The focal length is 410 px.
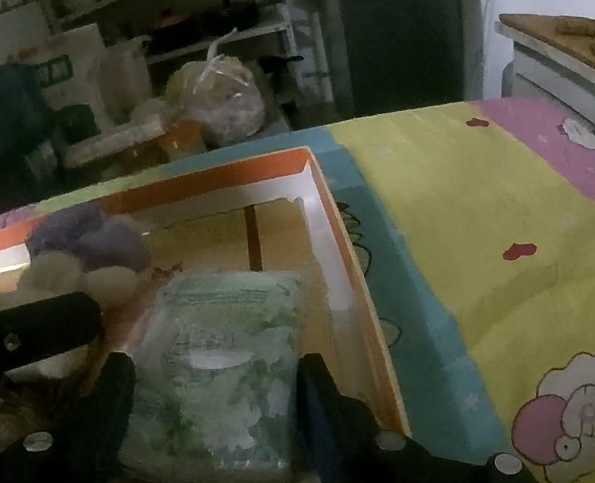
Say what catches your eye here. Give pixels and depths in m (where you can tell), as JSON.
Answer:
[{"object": "box", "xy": [333, 229]}, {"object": "green tissue pack", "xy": [221, 367], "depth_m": 0.107}, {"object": "sheet", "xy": [557, 301], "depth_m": 0.155}]

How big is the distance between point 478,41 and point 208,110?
1.550 m

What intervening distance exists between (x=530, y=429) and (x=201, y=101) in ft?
2.948

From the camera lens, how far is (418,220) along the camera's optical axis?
0.691ft

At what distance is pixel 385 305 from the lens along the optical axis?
6.79 inches

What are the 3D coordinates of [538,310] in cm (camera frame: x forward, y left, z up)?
(15.4, -10.7, -2.8)

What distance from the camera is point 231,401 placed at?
0.100m

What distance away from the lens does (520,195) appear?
21.3cm

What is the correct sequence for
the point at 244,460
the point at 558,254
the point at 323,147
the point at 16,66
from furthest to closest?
1. the point at 16,66
2. the point at 323,147
3. the point at 558,254
4. the point at 244,460

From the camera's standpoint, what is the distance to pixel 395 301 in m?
0.173

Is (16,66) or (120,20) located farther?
(120,20)

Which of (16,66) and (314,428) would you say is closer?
(314,428)

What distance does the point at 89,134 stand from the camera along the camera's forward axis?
1.027 meters

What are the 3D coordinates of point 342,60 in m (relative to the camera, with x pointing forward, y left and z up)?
(1.669, -0.226, 0.796)

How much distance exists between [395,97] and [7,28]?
5.369 feet

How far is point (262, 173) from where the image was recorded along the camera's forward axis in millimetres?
222

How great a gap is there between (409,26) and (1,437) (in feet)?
6.145

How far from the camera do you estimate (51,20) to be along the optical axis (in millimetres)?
1315
